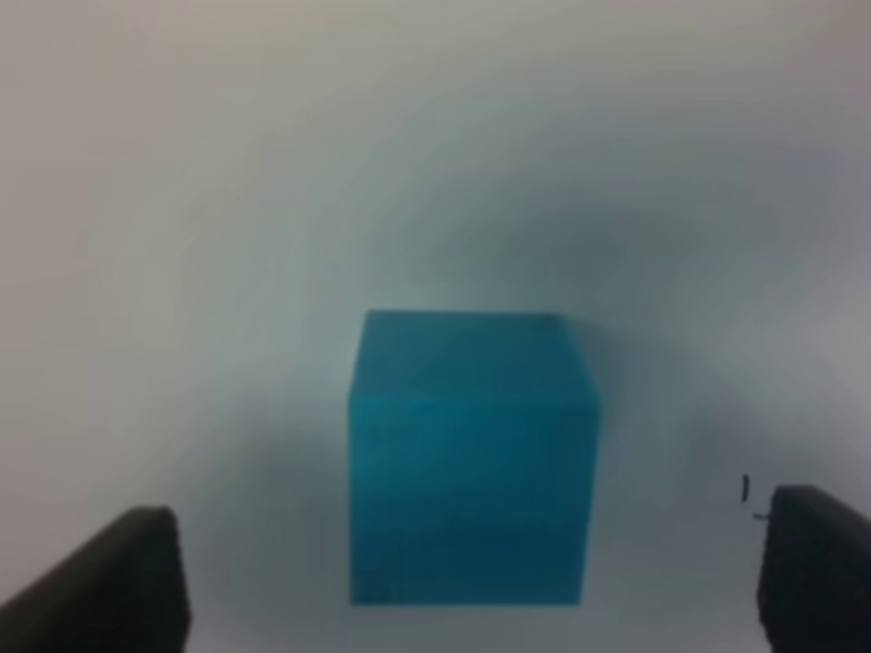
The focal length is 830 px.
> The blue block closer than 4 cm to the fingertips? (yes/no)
Yes.
